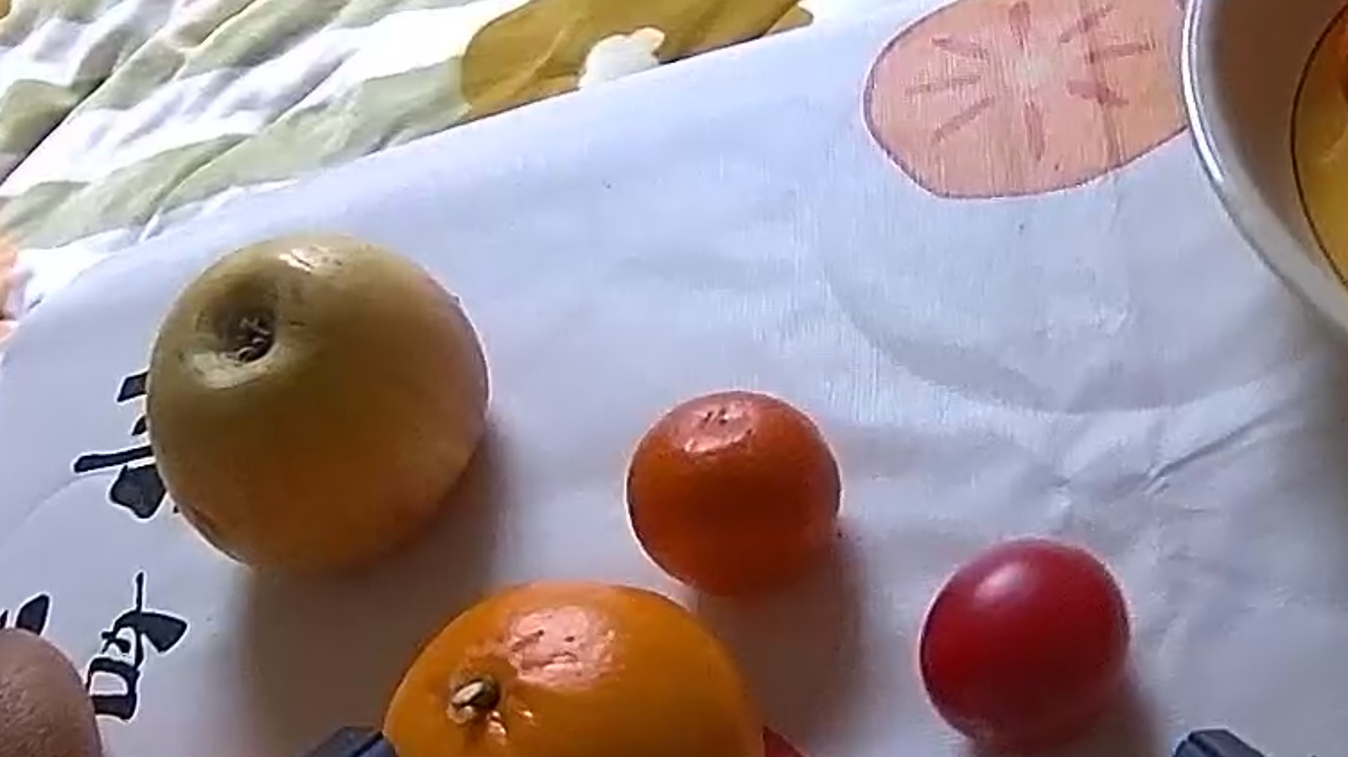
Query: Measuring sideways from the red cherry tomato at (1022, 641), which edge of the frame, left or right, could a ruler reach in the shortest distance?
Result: Right
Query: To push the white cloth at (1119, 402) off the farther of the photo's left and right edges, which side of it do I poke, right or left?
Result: Right
